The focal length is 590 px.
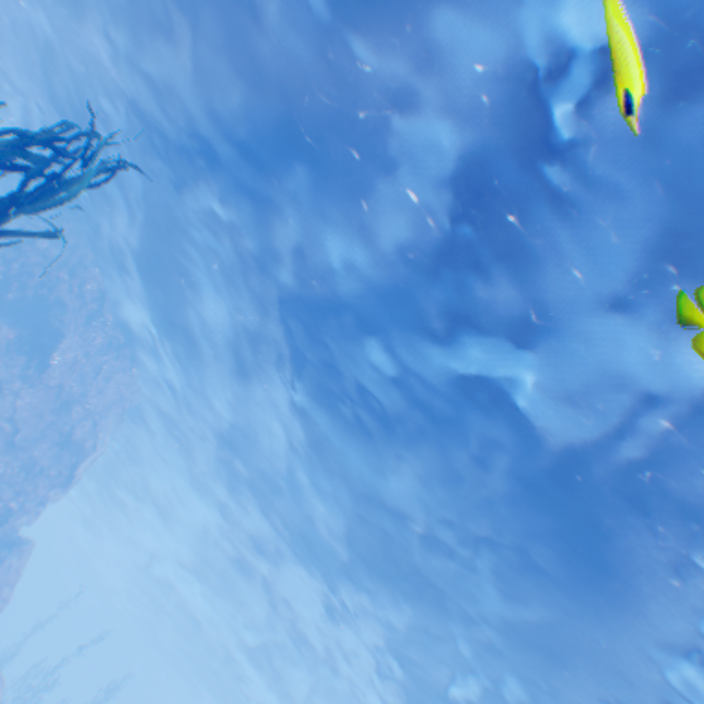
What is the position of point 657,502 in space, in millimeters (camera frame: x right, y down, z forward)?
(5431, 2695, 10974)

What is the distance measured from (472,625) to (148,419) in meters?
17.2

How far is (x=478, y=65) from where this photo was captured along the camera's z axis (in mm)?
9251

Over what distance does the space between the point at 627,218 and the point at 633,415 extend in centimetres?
349

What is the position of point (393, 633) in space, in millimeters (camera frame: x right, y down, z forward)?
(1360, 9728, 20611)

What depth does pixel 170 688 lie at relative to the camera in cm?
6416

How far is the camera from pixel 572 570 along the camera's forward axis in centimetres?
1326

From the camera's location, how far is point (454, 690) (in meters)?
19.6

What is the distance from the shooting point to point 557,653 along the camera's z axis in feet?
49.3

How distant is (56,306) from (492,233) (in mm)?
17830

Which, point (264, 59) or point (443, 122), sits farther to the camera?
point (264, 59)

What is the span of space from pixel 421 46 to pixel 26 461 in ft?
64.6

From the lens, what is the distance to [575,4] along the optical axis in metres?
8.03

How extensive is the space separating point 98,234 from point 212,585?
21236 millimetres

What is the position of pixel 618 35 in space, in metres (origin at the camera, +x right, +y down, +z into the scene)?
(1.24, -1.49, 2.85)

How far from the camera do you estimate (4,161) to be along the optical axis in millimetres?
6630

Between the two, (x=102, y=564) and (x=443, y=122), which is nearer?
(x=443, y=122)

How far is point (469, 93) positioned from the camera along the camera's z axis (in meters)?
9.56

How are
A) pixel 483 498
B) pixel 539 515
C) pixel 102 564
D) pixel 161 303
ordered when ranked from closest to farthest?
pixel 539 515, pixel 483 498, pixel 161 303, pixel 102 564

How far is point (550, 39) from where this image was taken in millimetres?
8426

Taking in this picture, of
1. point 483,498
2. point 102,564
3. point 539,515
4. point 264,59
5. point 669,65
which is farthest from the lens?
point 102,564

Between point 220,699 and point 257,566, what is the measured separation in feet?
93.9

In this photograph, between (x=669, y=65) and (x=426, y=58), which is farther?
(x=426, y=58)
